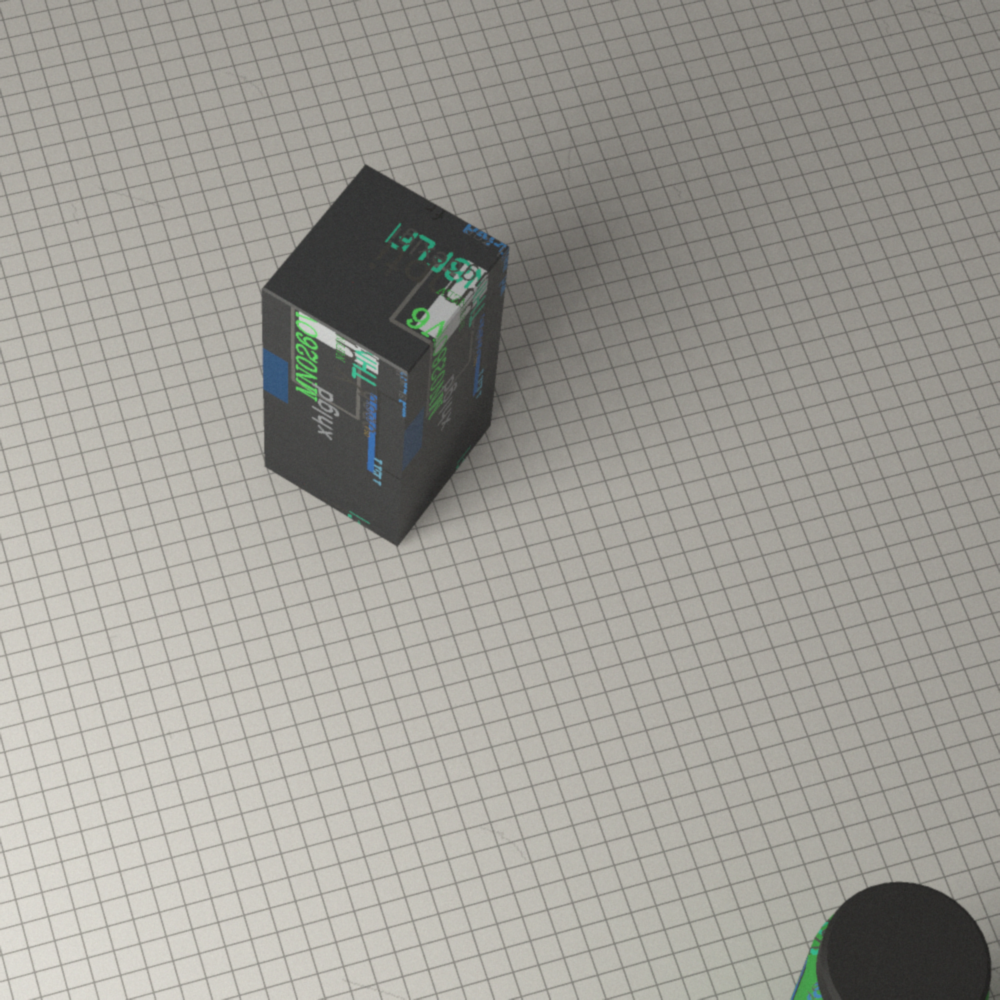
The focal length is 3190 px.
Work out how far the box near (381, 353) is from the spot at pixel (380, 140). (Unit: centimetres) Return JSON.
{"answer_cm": 23.4}
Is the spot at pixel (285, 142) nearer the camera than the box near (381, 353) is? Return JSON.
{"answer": false}
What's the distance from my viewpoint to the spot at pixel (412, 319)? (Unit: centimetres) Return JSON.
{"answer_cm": 118.0}
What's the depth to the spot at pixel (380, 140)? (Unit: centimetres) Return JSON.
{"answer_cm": 138.2}
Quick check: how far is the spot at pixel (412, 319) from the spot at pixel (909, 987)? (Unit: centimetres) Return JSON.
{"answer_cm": 30.2}
